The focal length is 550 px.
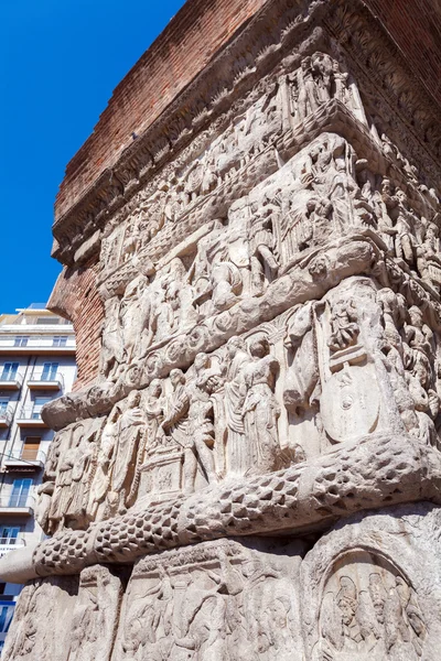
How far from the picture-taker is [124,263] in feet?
18.2

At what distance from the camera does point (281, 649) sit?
240cm

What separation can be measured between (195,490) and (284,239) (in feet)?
5.59

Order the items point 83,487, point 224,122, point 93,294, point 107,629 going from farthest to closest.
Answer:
point 93,294 → point 224,122 → point 83,487 → point 107,629

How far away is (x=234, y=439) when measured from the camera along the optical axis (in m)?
3.15

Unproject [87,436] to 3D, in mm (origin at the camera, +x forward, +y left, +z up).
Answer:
(4477, 1085, -869)

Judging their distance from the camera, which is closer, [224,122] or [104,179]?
[224,122]

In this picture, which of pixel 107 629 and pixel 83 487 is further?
pixel 83 487

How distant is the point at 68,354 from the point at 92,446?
22.8m

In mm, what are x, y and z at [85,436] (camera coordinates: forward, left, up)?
(4516, 1112, -876)

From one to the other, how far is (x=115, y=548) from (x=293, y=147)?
121 inches

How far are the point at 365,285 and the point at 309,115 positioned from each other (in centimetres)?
178

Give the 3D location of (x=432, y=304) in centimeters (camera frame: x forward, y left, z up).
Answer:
(361, -140, 17)

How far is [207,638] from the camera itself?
2.62 metres

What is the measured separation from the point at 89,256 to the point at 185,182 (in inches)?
71.3

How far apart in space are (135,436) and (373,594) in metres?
2.11

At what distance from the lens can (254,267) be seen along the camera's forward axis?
12.3 ft

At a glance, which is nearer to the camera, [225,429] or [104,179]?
[225,429]

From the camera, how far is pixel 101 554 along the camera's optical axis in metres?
3.52

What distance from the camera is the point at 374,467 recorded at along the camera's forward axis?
90.7 inches

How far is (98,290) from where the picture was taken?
586cm

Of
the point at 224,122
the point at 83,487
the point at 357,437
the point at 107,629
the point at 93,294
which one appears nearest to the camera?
the point at 357,437

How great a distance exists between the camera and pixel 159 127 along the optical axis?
5.90m
